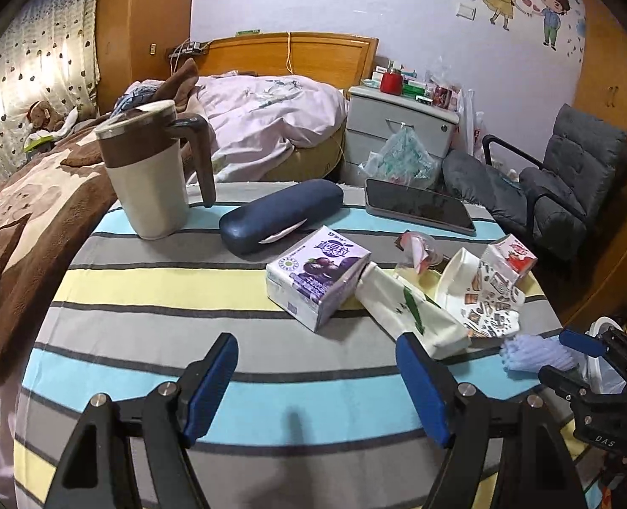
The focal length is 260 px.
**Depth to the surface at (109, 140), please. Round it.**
about 6in

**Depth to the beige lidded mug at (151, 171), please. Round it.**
about 8in

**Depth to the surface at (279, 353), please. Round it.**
about 7in

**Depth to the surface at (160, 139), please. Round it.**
about 7in

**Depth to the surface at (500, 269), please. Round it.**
about 8in

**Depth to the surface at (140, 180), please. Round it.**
about 7in

